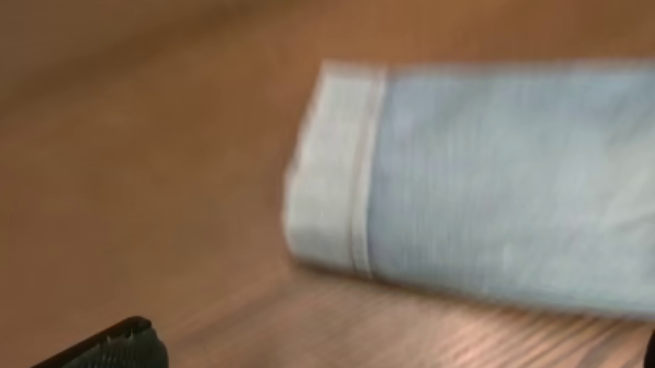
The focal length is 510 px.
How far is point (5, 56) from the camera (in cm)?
25.1
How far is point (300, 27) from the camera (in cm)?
30.8
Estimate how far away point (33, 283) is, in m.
0.239
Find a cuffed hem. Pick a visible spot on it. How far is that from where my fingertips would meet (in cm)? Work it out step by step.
Where the fingertips would meet: pixel (399, 347), depth ~ 9.5 cm
Cuffed hem: pixel (330, 166), depth ~ 22.5 cm
Forward = object depth - fingertip depth = 22.5 - 9.5 = 13.0 cm
Right of the fingertips ~ -3.2 cm
Down from the fingertips ~ -3.3 cm
Distance = sqrt(forward**2 + right**2 + down**2) = sqrt(13.0**2 + (-3.2)**2 + (-3.3)**2) = 13.8 cm
